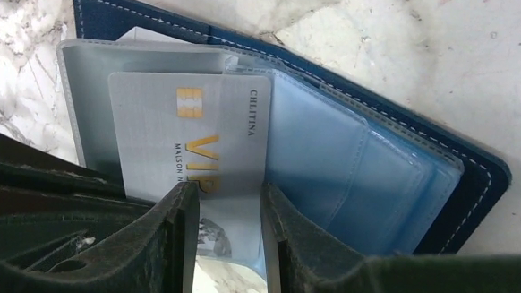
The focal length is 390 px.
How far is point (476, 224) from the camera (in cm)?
10.4
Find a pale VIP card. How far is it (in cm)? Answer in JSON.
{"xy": [192, 118], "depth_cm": 13.4}
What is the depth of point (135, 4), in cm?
14.0
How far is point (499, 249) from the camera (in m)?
0.11
